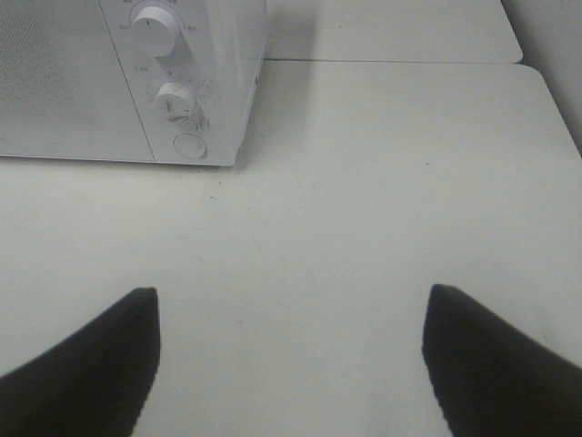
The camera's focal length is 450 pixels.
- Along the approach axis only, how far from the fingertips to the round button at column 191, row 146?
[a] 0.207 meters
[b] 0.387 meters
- b
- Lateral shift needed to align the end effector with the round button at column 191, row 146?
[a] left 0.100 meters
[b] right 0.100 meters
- a
